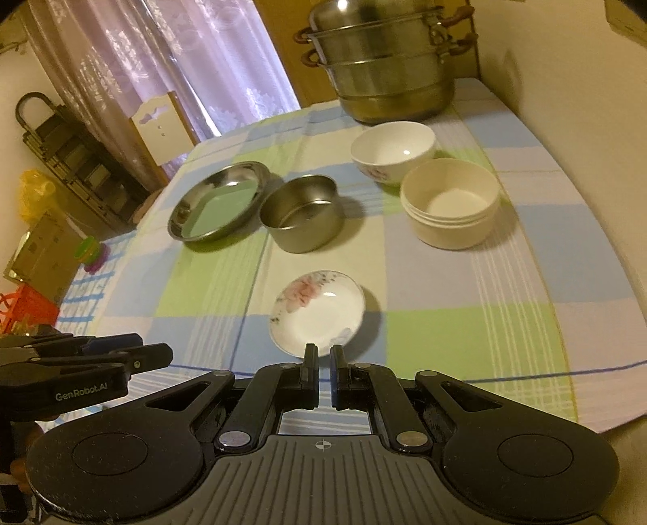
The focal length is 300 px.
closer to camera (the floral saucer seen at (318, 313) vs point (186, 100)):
The floral saucer seen at (318, 313).
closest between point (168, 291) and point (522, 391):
Point (522, 391).
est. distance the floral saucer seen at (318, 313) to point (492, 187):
25 centimeters.
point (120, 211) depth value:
201 centimeters.
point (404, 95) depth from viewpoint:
46 centimeters.
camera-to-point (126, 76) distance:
132 centimeters.
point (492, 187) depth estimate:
30 centimeters.
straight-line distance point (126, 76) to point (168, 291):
188 centimeters.
